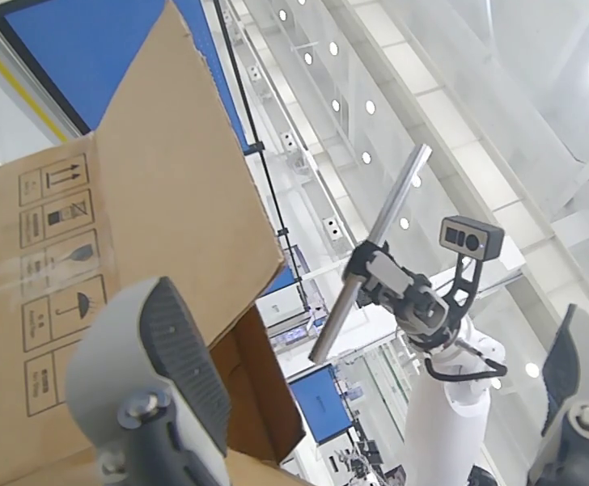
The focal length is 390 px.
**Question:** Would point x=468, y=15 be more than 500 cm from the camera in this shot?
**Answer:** yes

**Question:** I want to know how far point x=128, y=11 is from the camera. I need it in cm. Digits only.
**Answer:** 232.1

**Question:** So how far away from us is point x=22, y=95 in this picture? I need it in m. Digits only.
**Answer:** 2.333

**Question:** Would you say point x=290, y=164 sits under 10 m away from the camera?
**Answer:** yes

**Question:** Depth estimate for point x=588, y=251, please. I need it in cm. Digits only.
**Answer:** 600.7

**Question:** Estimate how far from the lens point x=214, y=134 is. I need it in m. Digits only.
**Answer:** 0.211

